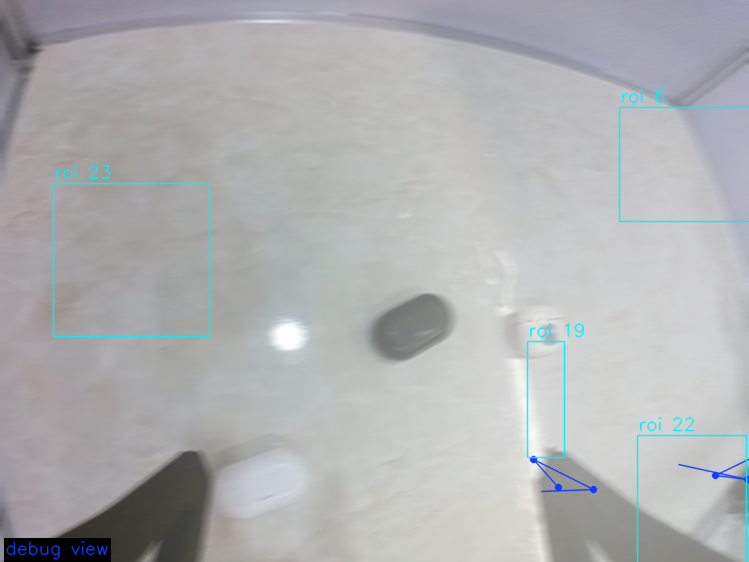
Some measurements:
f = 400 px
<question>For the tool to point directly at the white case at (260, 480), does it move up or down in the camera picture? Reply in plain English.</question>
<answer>Down.</answer>
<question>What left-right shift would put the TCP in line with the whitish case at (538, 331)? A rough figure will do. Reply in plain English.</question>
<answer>Looks like 14 cm right.</answer>
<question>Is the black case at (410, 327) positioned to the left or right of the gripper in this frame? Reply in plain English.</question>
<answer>Going by the photo, right.</answer>
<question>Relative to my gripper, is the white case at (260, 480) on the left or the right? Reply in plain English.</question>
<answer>Should be left.</answer>
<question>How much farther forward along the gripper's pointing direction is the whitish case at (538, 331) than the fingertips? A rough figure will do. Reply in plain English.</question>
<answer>Roughly 21 cm.</answer>
